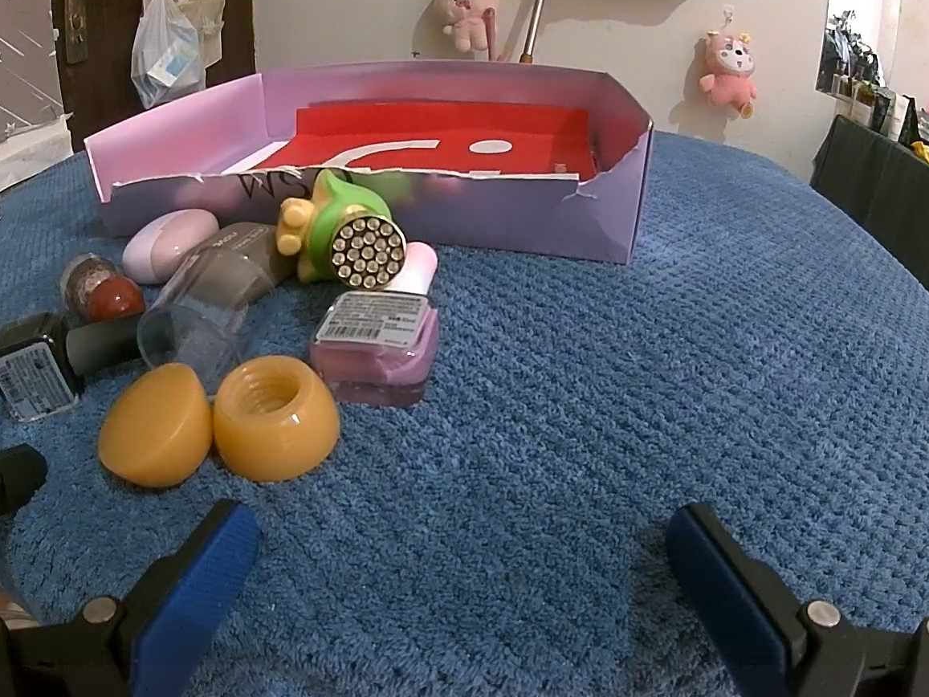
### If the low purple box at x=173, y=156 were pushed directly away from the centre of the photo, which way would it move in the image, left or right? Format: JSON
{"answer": "left"}

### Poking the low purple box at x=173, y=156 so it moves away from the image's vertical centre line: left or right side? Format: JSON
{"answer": "right"}

